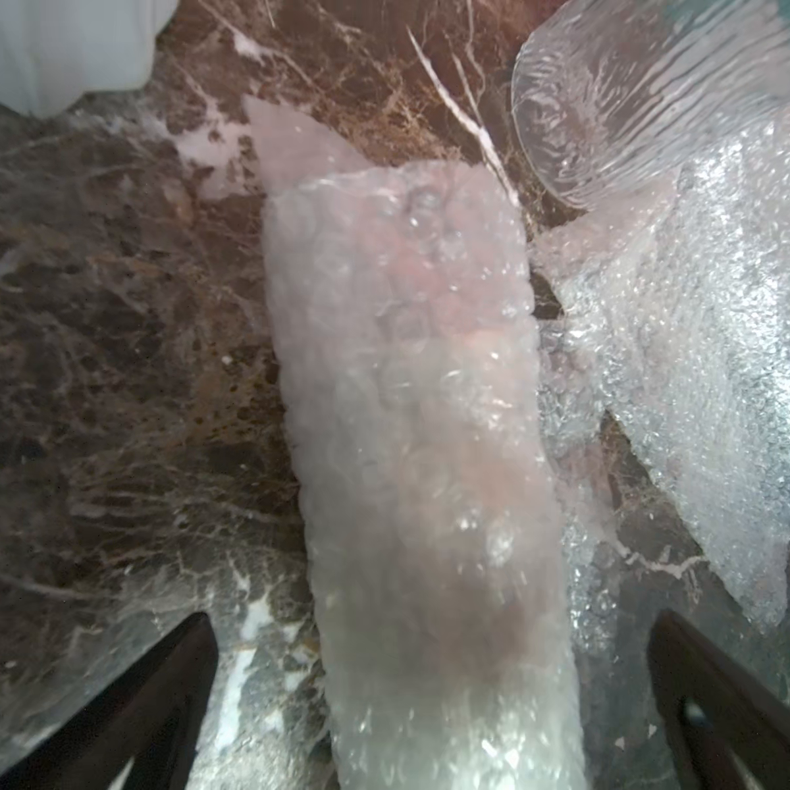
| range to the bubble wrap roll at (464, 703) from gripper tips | 1.0 in |
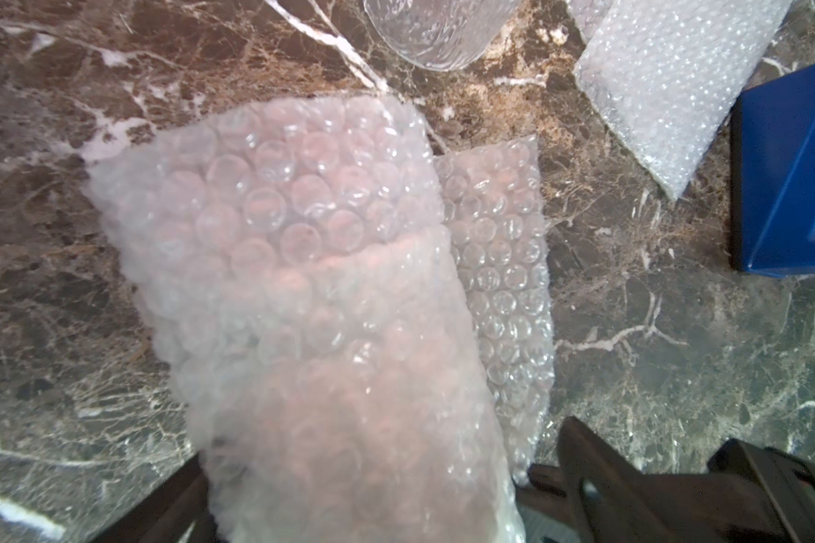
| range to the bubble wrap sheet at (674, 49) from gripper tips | 12.7 in |
